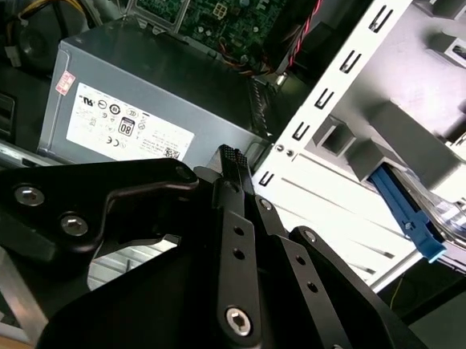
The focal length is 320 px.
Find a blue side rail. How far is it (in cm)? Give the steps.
Pixel: (407, 215)
Opposite edges: (397, 221), (415, 207)
Span in the image = √((415 − 397)² + (221 − 207)²) = 23 px
Actual span ≈ 2.0 cm
Depth = focal length × actual span / span in the image = 320 × 2.0 / 23 = 27.8 cm
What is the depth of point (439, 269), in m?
1.576
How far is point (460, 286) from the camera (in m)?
1.609
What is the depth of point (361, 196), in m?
0.415
